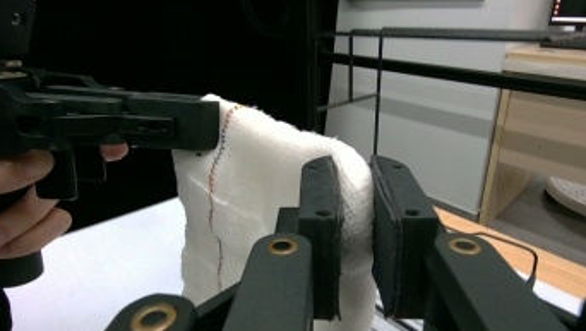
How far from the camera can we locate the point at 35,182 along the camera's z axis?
182 millimetres

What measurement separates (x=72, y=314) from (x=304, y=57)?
1337 millimetres

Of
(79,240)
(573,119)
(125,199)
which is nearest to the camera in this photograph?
(79,240)

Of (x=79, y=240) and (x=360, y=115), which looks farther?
(x=360, y=115)

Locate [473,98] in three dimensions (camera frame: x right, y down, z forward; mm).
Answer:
(703, -260, 1392)

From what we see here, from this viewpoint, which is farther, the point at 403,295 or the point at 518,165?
the point at 518,165

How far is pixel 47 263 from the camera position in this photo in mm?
465

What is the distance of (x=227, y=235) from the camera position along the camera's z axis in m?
0.19

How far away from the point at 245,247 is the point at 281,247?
11.3 centimetres

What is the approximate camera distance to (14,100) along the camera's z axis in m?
0.15

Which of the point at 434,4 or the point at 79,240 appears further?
the point at 434,4

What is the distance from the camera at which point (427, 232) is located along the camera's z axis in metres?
0.07

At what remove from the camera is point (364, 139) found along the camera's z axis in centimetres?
187.1

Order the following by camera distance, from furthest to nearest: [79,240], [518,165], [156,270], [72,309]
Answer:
[518,165] → [79,240] → [156,270] → [72,309]

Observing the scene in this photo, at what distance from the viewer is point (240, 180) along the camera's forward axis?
0.17 m

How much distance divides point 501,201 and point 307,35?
1121 millimetres

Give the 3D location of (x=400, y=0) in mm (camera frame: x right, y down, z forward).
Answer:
(443, -679, 1498)

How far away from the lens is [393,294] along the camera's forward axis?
7.9 cm

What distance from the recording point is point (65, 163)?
7.08 inches

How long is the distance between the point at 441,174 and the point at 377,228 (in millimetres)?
1623

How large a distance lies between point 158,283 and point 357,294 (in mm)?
371

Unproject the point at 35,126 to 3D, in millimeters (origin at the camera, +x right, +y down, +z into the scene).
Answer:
(-107, -17, 163)

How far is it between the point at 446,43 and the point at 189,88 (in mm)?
1011
